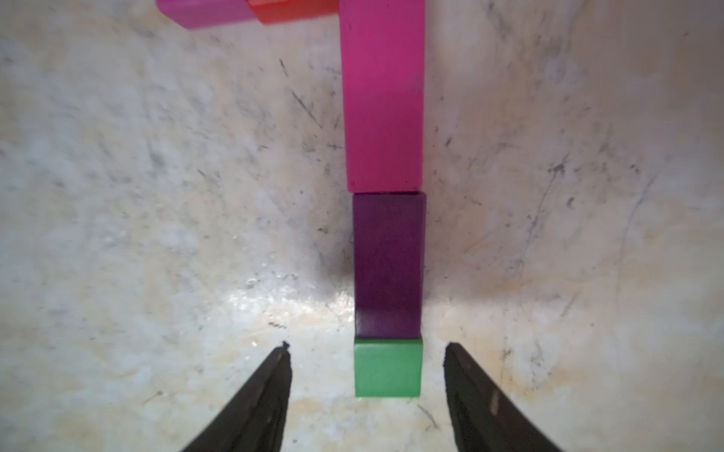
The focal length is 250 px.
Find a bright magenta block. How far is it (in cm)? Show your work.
Pixel: (380, 25)
Edges: (344, 96), (423, 96)
Apparent size = 423 − 344 = 79 px
True size ≈ 2.9 cm
Depth = focal length × true size ÷ apparent size = 250 × 2.9 ÷ 79 = 9.2 cm
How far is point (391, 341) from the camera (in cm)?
11.1
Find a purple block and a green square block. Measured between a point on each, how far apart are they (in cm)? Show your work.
Purple block: at (388, 214), depth ≈ 10.0 cm
Green square block: at (388, 360), depth ≈ 11.1 cm
Offset across the image ≈ 5.9 cm
Depth offset = 11.1 − 10.0 = 1.1 cm
Total distance = √(offset across the image² + depth offset²) = √(5.9² + 1.1²) = 6.0 cm
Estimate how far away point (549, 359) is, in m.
0.129
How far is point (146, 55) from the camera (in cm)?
10.4
